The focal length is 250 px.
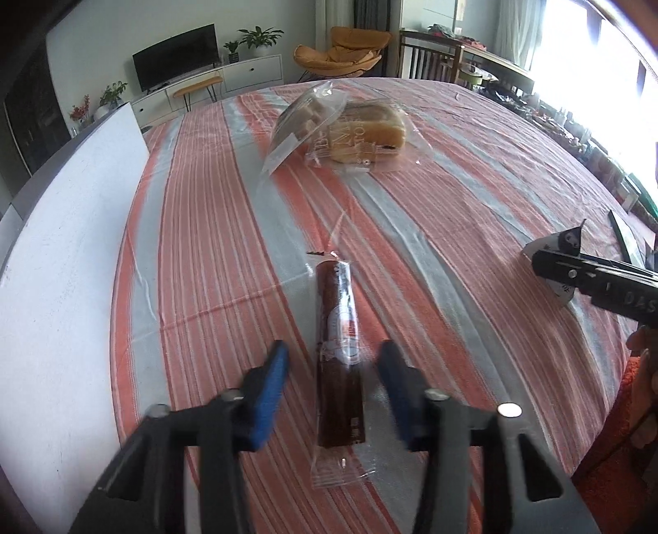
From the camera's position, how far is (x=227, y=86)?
1742 mm

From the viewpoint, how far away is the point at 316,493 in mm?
86

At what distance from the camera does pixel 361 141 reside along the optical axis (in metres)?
0.181

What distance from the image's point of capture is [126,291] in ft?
0.471

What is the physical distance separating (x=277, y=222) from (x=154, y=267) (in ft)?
0.330

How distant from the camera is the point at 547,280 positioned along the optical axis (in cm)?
14.7

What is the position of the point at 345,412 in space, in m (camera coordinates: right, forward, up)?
(0.005, 0.097, -0.055)

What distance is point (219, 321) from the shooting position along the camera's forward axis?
13.3 centimetres

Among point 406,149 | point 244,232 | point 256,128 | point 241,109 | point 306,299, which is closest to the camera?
point 306,299

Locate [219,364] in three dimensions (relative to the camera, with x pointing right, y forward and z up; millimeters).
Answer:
(-60, 120, -44)

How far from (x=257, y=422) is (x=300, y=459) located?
50 millimetres

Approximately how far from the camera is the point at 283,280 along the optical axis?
0.485 ft

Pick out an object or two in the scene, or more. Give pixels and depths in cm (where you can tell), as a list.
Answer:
- brown sausage stick (339,357): 10.7 cm
- white board (62,263)

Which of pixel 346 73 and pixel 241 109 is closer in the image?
pixel 241 109

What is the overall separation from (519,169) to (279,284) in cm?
33.0

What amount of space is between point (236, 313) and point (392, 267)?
0.097 meters

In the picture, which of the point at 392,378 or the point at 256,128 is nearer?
the point at 392,378

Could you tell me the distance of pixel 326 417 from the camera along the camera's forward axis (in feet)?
0.318
